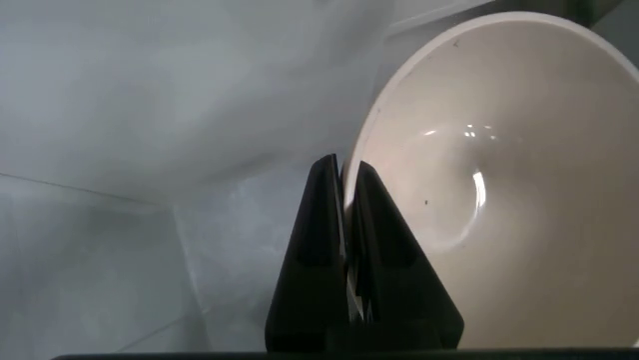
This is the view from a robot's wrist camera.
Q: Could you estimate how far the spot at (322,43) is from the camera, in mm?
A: 280mm
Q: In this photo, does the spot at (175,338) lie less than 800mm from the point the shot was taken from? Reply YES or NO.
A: YES
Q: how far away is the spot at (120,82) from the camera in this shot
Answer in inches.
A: 9.5in
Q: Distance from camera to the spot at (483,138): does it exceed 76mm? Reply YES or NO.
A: YES
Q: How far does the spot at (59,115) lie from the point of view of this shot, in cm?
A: 25.6cm
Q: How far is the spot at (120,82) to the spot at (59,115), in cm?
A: 6.2cm
